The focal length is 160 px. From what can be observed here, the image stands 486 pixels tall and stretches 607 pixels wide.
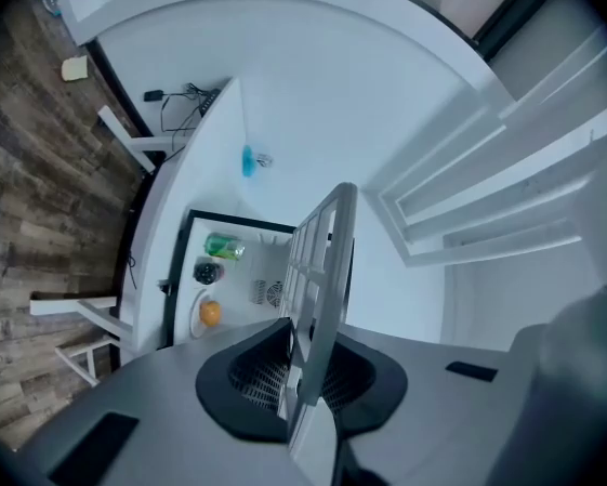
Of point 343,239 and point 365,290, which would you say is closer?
point 343,239

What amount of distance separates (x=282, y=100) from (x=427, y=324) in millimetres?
1680

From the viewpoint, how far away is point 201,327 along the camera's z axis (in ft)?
1.44

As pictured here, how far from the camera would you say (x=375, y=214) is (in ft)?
3.35

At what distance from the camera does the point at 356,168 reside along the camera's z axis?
0.87m

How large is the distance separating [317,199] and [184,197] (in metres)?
0.71

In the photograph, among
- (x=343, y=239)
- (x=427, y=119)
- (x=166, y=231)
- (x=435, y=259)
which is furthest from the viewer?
(x=435, y=259)

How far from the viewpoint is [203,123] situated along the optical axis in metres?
0.36

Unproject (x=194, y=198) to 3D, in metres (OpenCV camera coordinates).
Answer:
(-0.319, -0.129, 0.412)

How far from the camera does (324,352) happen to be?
0.231ft

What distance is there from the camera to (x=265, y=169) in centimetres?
90.4

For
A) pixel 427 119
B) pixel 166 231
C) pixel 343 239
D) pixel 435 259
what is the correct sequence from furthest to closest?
pixel 435 259
pixel 427 119
pixel 166 231
pixel 343 239

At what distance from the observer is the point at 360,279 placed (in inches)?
36.47

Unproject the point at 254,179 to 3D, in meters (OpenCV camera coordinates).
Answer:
(-0.280, -0.369, 0.880)

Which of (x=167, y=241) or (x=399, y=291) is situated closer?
(x=167, y=241)

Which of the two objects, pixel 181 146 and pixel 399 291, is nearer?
pixel 181 146

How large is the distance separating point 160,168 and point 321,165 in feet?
3.28

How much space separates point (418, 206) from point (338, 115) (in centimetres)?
84.0

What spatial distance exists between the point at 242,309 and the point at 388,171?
1026 mm

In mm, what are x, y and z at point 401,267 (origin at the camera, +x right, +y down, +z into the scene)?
(669, 172, 1018)

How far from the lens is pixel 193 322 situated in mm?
400

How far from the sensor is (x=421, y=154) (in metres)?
0.69

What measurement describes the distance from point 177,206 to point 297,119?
60.0cm
